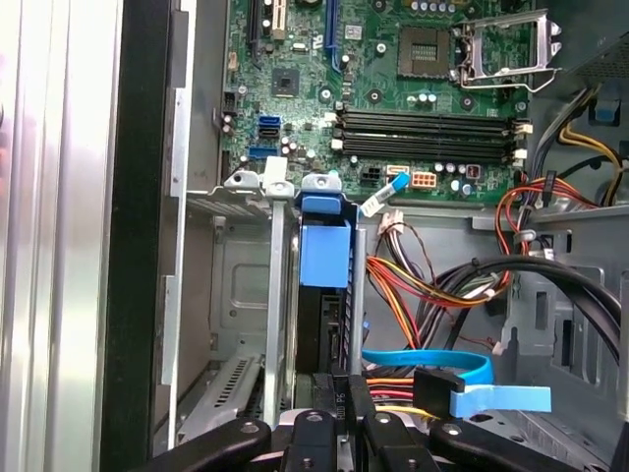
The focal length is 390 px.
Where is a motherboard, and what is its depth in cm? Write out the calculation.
Location: (344, 88)
Edge pixels: (223, 99), (527, 102)
Span in pixels = √((527 - 223)² + (102 - 99)²) = 304 px
Physical span ≈ 24.2 cm
Distance = focal length · physical span / span in pixels = 390 · 24.2 / 304 = 31.0 cm
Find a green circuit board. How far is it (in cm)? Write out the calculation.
Location: (291, 83)
Edge pixels: (232, 98), (526, 102)
Span in pixels = √((526 - 232)² + (102 - 98)²) = 294 px
Physical span ≈ 23.4 cm
Distance = focal length · physical span / span in pixels = 390 · 23.4 / 294 = 31.0 cm
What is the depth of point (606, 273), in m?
0.221
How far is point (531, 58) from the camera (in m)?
0.299
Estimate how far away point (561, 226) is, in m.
0.264
